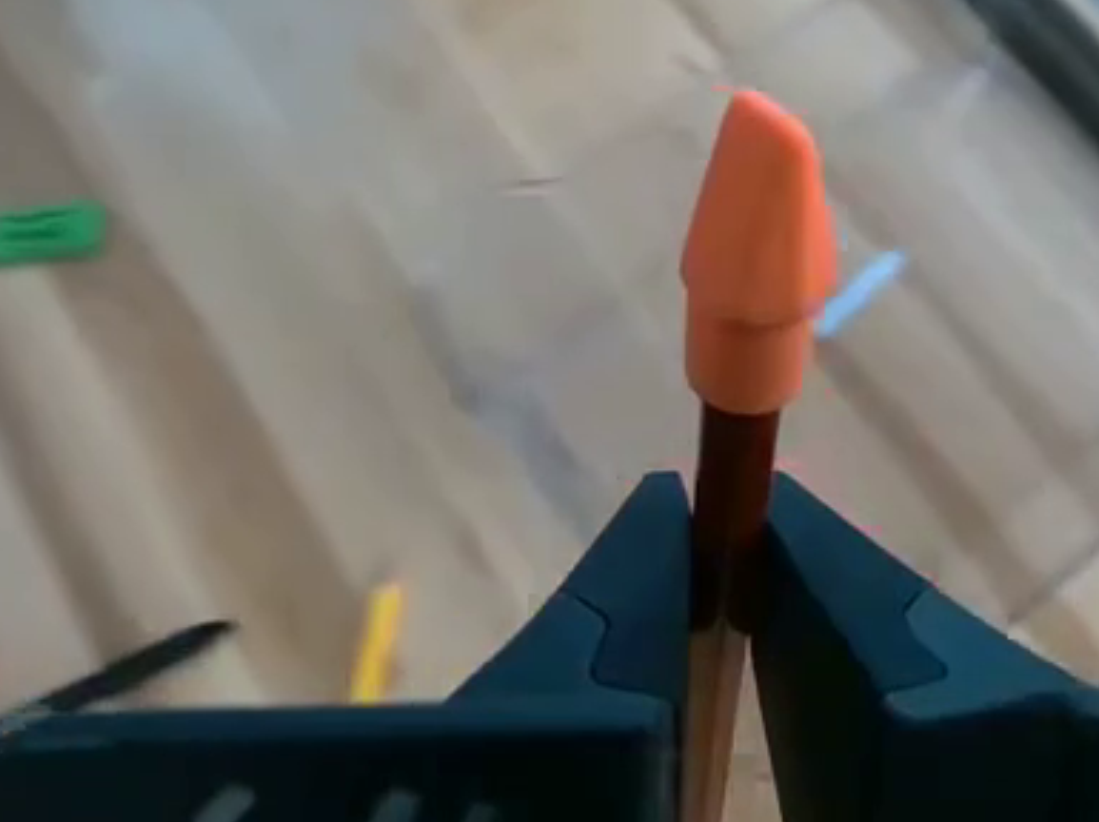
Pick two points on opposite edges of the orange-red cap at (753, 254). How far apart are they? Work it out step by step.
Real size ≈ 1.3 cm
Edges: (690, 238), (830, 275)
Size in pixels = √((830 − 690)² + (275 − 238)²) = 145 px
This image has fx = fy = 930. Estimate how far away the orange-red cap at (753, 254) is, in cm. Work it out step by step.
Depth = focal length × real size ÷ size in pixels = 930 × 1.3 ÷ 145 = 8.3 cm
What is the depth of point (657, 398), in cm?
34.3
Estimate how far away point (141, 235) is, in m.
0.367
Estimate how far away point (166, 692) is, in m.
0.316
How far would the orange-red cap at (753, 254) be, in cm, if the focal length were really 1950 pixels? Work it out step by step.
Depth = focal length × real size ÷ size in pixels = 1950 × 1.3 ÷ 145 = 17.5 cm
